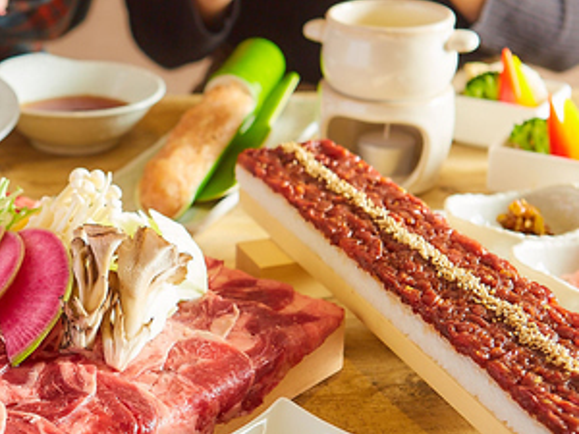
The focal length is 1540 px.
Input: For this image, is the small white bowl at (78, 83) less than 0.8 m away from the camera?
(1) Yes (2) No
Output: (2)
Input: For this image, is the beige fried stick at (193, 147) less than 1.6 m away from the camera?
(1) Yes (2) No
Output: (1)
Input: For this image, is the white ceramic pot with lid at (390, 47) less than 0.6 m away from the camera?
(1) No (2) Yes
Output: (1)
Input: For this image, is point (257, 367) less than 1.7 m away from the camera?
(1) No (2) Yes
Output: (2)
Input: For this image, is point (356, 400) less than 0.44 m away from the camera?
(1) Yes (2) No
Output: (2)
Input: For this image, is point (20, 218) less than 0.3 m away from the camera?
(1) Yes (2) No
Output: (2)
